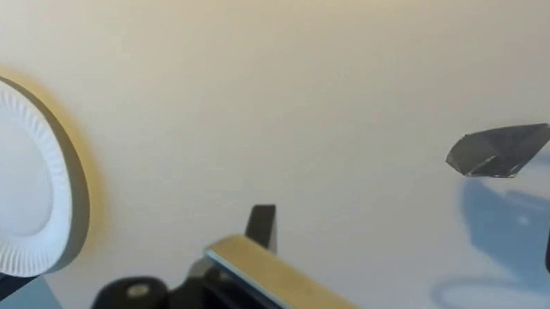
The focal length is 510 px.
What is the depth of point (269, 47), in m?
0.39
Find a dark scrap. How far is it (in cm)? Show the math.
Pixel: (501, 151)
Endpoints: (445, 161), (542, 147)
Apparent size = √((542 - 445)² + (161 - 147)²) = 98 px
Actual size ≈ 6.5 cm
Depth = focal length × actual size / apparent size = 510 × 6.5 / 98 = 33.8 cm
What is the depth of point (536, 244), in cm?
36.9
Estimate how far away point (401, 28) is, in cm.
34.8
